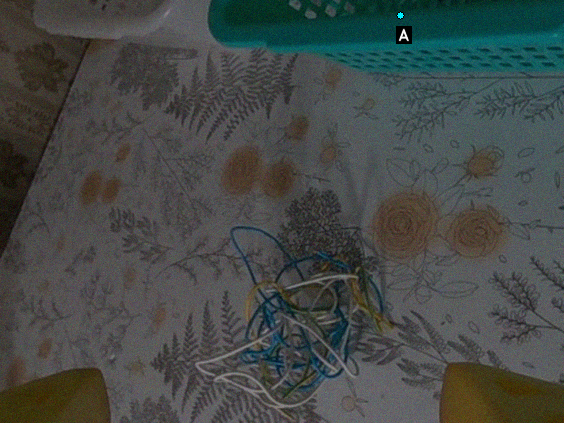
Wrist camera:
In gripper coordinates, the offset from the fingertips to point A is 5 cm to the right, 5 cm up and 16 cm forward.
